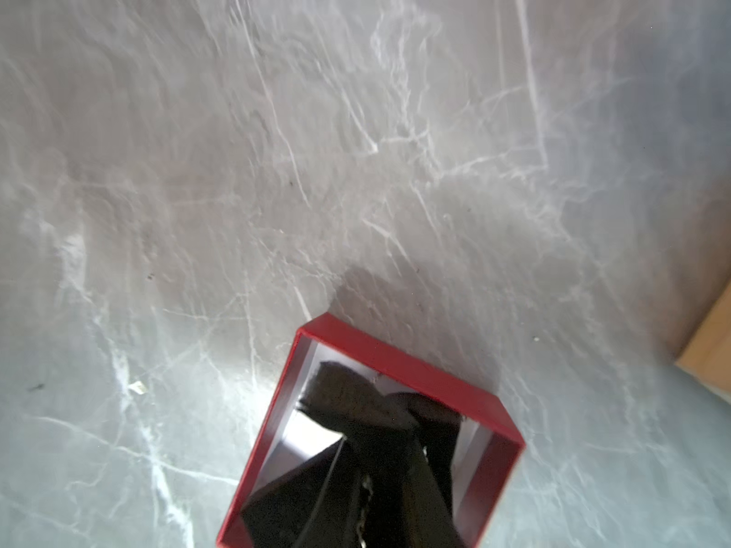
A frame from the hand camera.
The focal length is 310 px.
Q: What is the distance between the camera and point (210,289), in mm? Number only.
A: 145
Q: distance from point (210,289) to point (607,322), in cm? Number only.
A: 17.1
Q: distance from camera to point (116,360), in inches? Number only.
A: 6.1
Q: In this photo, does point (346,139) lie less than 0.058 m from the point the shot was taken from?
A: No.
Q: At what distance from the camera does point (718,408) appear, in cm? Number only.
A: 11.4
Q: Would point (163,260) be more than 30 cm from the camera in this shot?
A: No.
